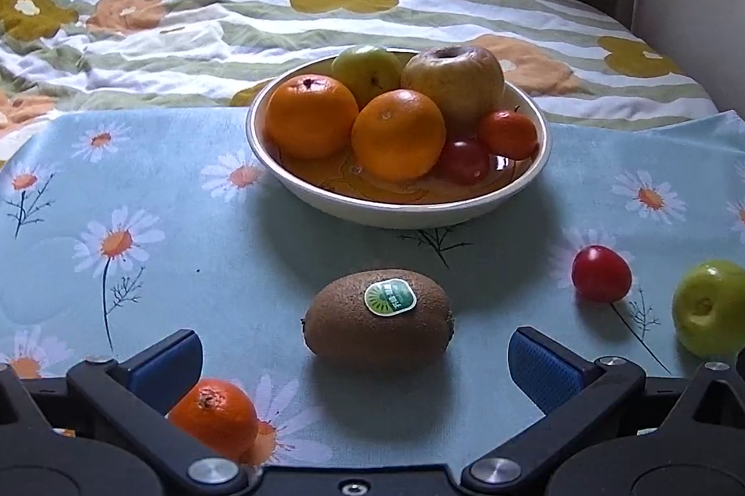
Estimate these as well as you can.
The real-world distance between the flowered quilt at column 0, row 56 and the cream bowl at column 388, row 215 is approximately 112 cm.
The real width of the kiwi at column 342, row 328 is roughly 4 cm.
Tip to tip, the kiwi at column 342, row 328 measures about 7 cm.
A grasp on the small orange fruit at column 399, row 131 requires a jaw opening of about 5 cm.
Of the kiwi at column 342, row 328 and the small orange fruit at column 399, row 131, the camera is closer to the kiwi.
